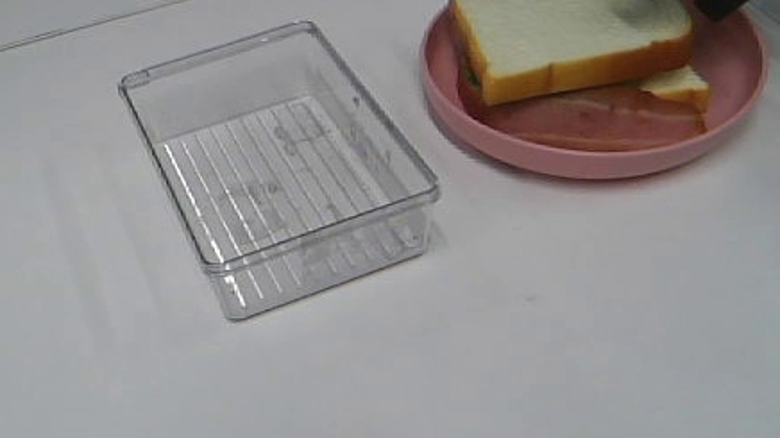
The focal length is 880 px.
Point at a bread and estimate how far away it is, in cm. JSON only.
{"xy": [555, 33], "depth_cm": 53.4}
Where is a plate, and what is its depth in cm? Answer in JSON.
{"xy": [730, 56], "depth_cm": 56.0}
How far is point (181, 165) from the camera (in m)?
0.569
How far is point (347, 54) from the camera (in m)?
0.633
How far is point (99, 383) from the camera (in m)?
0.458
